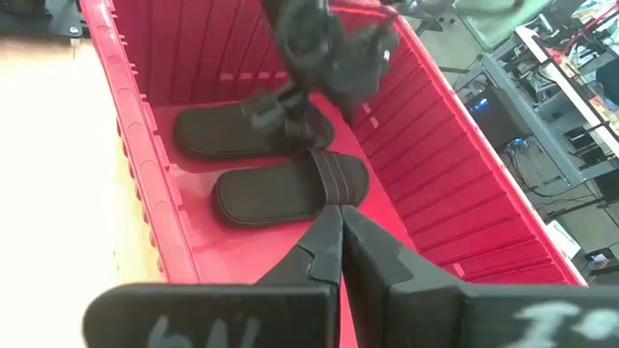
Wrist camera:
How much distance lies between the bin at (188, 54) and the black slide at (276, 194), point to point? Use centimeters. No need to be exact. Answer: Around 22 cm
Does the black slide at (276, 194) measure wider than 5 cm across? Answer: Yep
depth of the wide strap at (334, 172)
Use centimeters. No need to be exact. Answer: Around 49 cm
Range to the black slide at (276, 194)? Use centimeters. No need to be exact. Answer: Around 46 cm
